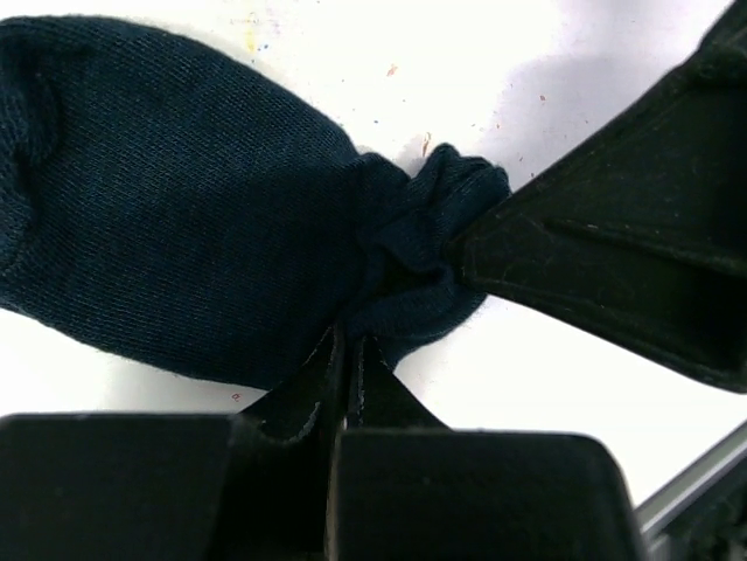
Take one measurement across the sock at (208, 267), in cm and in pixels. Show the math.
True span ≈ 8.2 cm
Edge pixels: (176, 372), (266, 80)
Span in the image = √((266 - 176)² + (372 - 80)²) = 306 px
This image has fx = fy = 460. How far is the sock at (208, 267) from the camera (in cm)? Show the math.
Distance = focal length × true span / span in the image = 460 × 8.2 / 306 = 12.3 cm
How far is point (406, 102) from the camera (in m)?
0.16
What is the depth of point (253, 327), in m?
0.13
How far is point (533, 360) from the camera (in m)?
0.21
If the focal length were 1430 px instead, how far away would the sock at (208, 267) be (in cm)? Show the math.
Distance = focal length × true span / span in the image = 1430 × 8.2 / 306 = 38.3 cm
